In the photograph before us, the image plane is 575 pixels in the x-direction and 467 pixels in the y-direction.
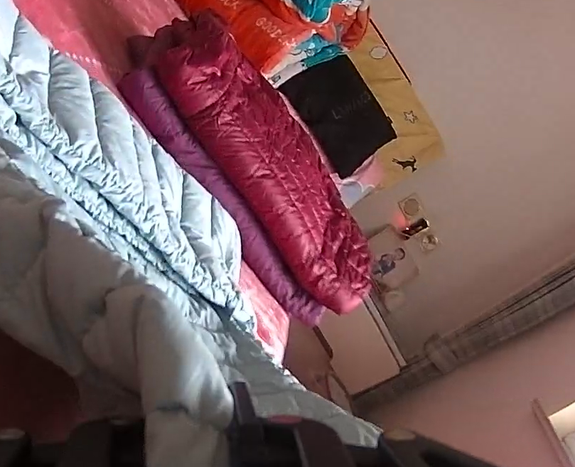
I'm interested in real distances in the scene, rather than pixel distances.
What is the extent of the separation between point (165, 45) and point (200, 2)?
2.795 feet

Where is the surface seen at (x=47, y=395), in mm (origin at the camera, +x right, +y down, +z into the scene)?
(-126, 86, 252)

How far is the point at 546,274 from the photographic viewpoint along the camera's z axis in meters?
1.924

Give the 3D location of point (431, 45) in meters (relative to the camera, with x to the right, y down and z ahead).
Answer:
(0.592, -0.752, 1.988)

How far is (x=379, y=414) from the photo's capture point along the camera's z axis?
2019 mm

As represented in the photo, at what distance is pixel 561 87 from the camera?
6.507ft

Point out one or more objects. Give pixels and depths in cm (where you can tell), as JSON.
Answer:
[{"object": "folded maroon jacket", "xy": [262, 158], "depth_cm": 70.8}, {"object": "purple jacket", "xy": [205, 179]}]

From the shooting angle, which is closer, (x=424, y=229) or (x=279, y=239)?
(x=279, y=239)

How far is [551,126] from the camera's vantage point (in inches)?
79.73

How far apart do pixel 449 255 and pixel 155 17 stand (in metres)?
1.553

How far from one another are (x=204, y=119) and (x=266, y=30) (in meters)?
0.906

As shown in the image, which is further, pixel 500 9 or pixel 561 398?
pixel 500 9

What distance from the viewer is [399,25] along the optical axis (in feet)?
6.492

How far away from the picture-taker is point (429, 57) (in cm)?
200.1

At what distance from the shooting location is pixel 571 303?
183.6 centimetres

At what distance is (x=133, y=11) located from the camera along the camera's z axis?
94.3cm

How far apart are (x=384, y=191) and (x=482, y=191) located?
1.368ft

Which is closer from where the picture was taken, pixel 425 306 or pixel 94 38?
pixel 94 38
